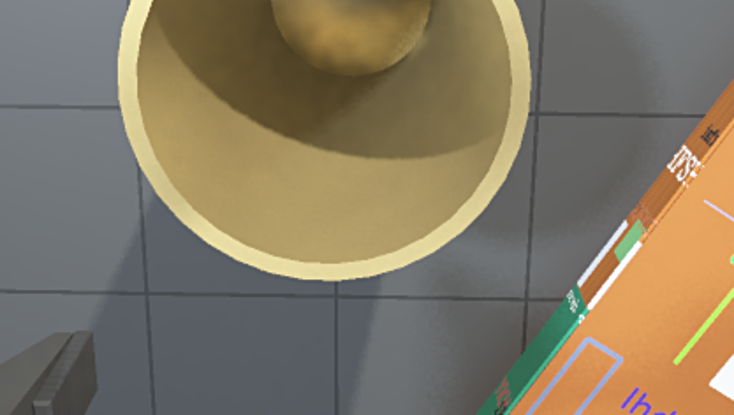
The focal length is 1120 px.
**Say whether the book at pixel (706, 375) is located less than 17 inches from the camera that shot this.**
Yes

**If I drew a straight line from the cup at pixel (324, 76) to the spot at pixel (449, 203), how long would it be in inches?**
4.0 inches

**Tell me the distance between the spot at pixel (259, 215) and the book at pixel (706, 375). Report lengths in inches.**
6.0 inches

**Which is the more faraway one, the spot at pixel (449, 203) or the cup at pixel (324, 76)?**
The cup at pixel (324, 76)

